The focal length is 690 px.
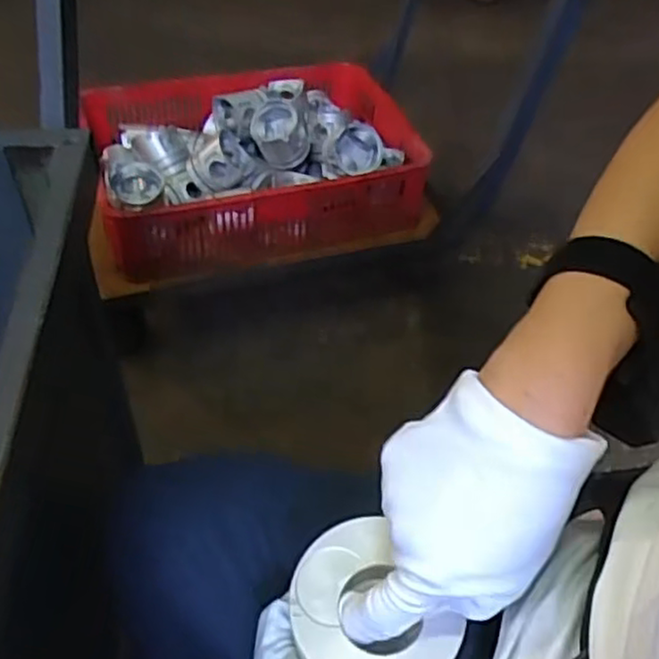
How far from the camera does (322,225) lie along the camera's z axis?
1.29 meters

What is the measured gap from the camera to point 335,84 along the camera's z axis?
146.3 cm

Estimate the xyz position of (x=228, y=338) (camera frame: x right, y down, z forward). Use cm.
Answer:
(-18.6, 1.7, 128.0)

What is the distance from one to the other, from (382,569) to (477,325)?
107.0 centimetres

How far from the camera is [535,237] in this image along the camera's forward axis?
159.1 cm

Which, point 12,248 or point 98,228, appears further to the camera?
point 98,228

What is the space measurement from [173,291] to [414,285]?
46.7 centimetres

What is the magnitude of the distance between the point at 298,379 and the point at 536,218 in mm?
786

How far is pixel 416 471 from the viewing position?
0.32 m

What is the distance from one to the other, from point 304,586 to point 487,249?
120.6cm

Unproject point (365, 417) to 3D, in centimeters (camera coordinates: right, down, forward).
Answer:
(7.0, 17.0, 134.1)

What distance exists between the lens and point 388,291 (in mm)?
1368

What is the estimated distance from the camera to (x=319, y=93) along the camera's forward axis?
57.48 inches

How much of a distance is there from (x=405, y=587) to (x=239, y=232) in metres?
1.00

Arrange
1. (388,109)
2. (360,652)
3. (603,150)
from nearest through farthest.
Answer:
(360,652)
(388,109)
(603,150)

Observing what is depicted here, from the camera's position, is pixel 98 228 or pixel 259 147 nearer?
pixel 98 228

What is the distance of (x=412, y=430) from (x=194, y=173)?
3.355 feet

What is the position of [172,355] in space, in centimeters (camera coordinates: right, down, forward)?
(-27.8, 4.7, 123.9)

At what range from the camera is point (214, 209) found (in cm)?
119.1

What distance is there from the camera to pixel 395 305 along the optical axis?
4.500 feet

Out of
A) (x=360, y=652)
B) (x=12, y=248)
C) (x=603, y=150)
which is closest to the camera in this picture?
(x=360, y=652)

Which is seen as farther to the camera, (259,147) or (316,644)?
(259,147)

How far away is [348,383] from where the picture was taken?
4.415ft
